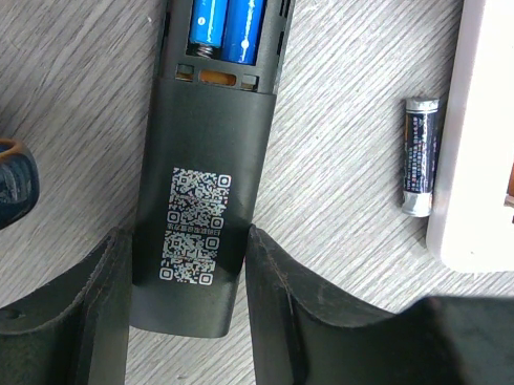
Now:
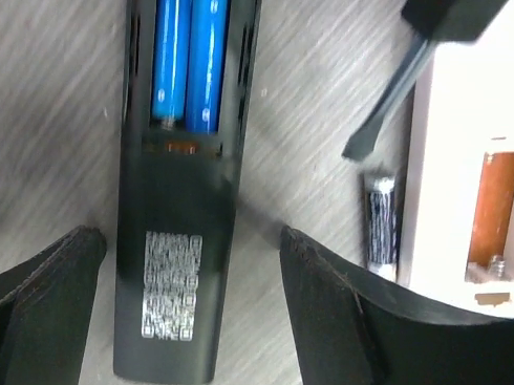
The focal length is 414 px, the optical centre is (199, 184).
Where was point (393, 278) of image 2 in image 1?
[428, 209]
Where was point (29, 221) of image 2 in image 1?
[57, 139]
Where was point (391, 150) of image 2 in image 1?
[434, 76]
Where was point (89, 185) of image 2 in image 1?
[126, 100]
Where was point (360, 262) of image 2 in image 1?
[393, 195]
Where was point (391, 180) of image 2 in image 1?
[434, 104]
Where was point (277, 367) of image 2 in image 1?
hidden
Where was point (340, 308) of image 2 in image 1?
on the gripper
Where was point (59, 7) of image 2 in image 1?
out of view
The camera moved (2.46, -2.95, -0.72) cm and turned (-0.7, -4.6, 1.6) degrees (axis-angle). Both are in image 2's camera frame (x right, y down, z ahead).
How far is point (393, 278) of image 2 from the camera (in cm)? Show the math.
In image 1: (428, 209)
Lens distortion: small
With the camera's turn undone = (428, 209) rotated by (0.7, 4.6, -1.6) degrees = (474, 198)
Disparity in x = 474 − 393 = 81 px
Pixels from centre = 474 − 199 = 275 px
Depth = (focal length × move right − pixels from centre × move ahead) ÷ disparity = (414 × 2.46 − 275 × (-0.72)) ÷ 81 = (1018.44 − (-198)) ÷ 81 = 1216.44 ÷ 81 = 15.0 cm
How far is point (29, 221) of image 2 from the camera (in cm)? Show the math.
In image 1: (57, 139)
Lens distortion: small
With the camera's turn undone = (57, 139) rotated by (0.7, 4.6, -1.6) degrees = (92, 138)
Disparity in y = 138 − 221 = -83 px
Pixels from centre = 138 − 184 = -46 px
Depth = (focal length × move down − pixels from centre × move ahead) ÷ disparity = (414 × (-2.95) − (-46) × (-0.72)) ÷ (-83) = (-1221.3 − 33.12) ÷ (-83) = -1254.42 ÷ (-83) = 15.1 cm
